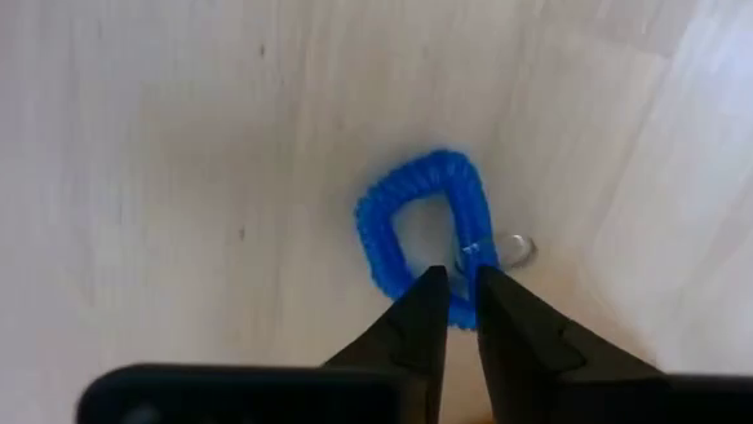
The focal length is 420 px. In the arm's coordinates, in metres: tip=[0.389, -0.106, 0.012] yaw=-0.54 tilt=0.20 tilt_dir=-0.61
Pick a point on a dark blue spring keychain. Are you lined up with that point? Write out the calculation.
Dark blue spring keychain: pixel (441, 172)
Going straight down, the gripper lands at: (434, 259)
Error right in the picture ≈ 0.000 m
Error up in the picture ≈ 0.028 m
Picture right, in the arm's axes = (cos(yaw), sin(yaw)) = (cos(-0.54), sin(-0.54)) = (0.858, -0.514)
Picture up, in the arm's axes = (-sin(yaw), cos(yaw)) = (0.514, 0.858)
Move = error right * picture right + error up * picture up = 0.000 * (0.858, -0.514) + 0.028 * (0.514, 0.858) = (0.014, 0.024) m
Target = tip + move = (0.389, -0.106) + (0.014, 0.024) = (0.403, -0.082) m
Distance to move = sqrt(0.014^2 + 0.024^2) = 0.028 m
Lined up (within 0.02 m)? 0.028 >= 0.02, so no
